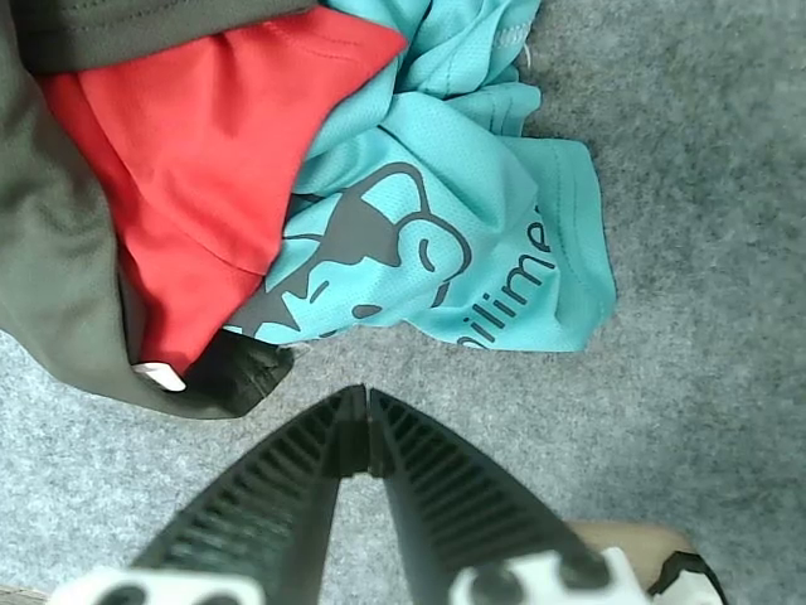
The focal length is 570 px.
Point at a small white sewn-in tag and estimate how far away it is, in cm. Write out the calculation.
Pixel: (158, 372)
Endpoints: (142, 363), (184, 388)
Apparent size = √((184 - 142)² + (388 - 363)²) = 49 px
True size ≈ 1.6 cm
Distance = focal length · true size / apparent size = 570 · 1.6 / 49 = 18.6 cm
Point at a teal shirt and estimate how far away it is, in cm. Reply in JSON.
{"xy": [446, 223], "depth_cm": 17.8}
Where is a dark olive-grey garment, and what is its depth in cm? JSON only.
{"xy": [63, 290], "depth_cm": 18.1}
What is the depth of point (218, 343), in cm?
22.6
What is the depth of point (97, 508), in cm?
27.4
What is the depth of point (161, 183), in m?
0.18
